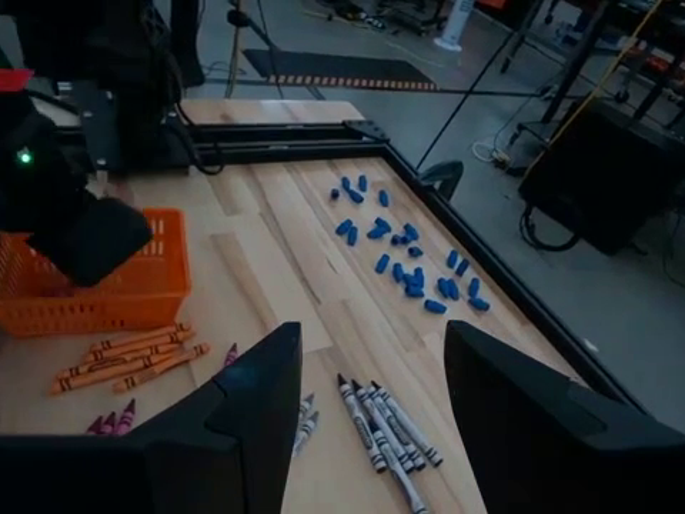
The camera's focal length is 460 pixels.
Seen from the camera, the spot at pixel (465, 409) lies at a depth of 0.094 m.
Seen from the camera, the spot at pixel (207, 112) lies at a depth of 0.697 m.
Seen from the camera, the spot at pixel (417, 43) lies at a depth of 4.264 m.
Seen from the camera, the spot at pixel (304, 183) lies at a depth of 0.642 m.
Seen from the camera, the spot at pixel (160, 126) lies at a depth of 0.549 m.
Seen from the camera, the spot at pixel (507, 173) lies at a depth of 2.740 m.
